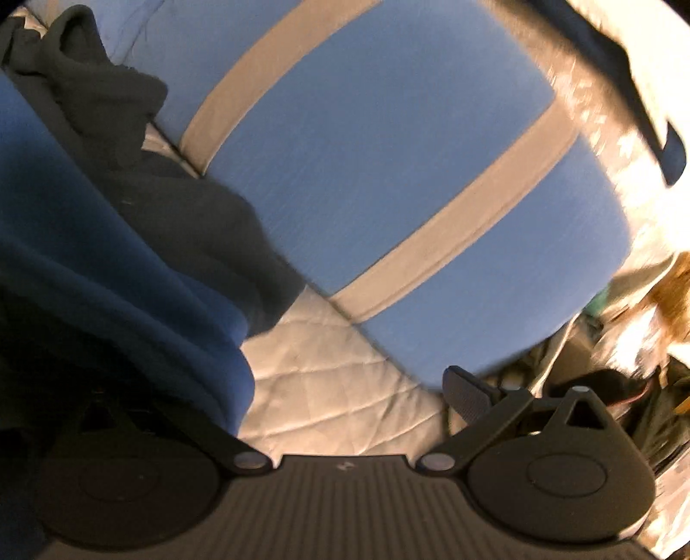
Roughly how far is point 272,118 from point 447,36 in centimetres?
16.9

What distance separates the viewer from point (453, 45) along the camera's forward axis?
19.7 centimetres

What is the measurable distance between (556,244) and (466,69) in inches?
7.32

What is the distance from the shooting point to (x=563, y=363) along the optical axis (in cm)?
30.7

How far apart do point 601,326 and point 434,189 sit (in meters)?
0.28

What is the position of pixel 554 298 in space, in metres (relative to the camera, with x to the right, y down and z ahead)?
(0.220, 0.002, 0.291)

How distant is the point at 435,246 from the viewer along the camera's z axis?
10.94 inches

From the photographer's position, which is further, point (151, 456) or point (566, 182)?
point (566, 182)

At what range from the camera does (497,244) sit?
27.1 centimetres

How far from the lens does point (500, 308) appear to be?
0.990 feet

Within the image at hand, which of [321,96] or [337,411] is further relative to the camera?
[337,411]

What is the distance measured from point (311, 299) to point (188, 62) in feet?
0.88

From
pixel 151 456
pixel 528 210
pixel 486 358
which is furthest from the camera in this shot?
pixel 486 358

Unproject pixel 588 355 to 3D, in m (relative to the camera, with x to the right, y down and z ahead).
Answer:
(0.285, 0.070, 0.297)

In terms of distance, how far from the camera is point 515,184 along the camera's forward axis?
244 millimetres

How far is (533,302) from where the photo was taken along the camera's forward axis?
0.967ft

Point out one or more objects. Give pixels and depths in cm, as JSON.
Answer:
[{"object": "cream quilted bed cover", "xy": [335, 374], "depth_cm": 28.7}]

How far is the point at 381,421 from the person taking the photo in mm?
308
